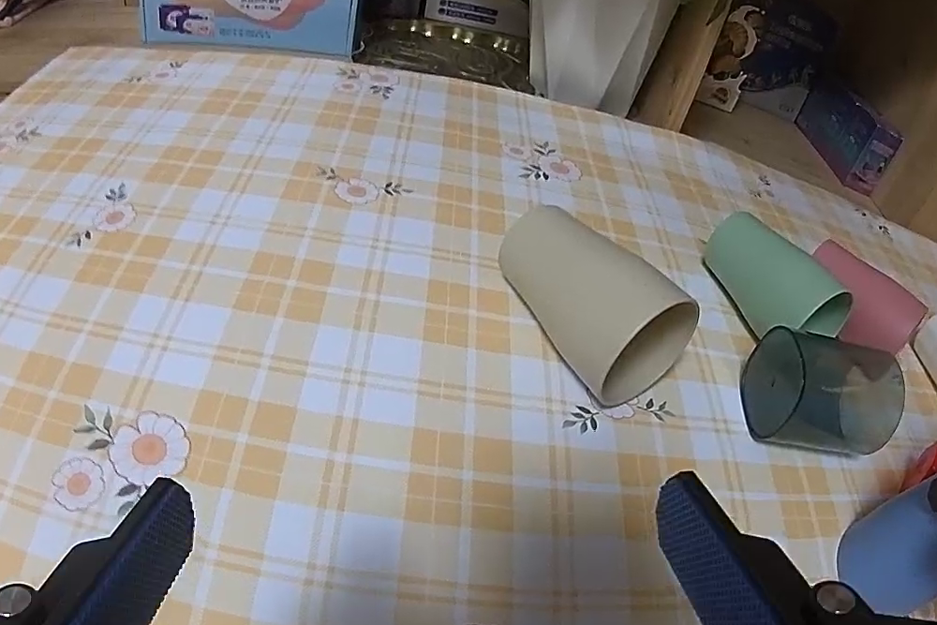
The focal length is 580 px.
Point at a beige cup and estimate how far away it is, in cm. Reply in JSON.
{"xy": [615, 319], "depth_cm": 26.2}
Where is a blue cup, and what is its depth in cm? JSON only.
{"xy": [881, 568], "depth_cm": 21.2}
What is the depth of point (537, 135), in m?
0.498
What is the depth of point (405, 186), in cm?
40.9
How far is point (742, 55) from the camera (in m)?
0.665
